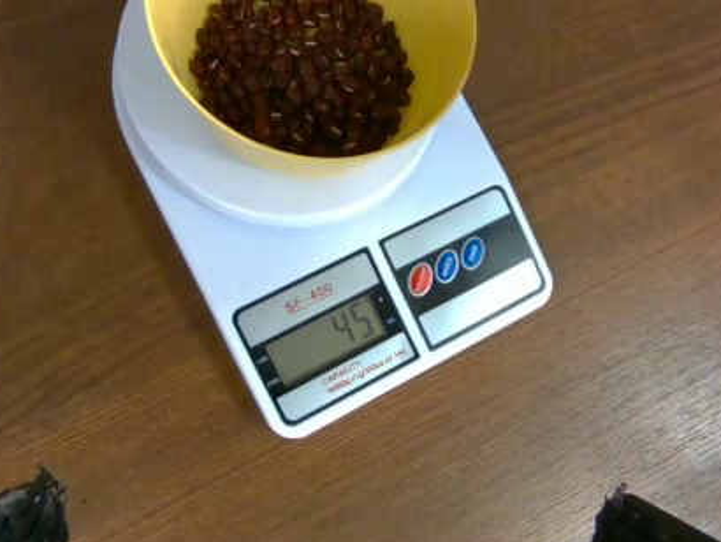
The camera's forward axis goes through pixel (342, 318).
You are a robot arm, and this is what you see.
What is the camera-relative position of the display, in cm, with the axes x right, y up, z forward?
(0.4, -0.5, 25.5)
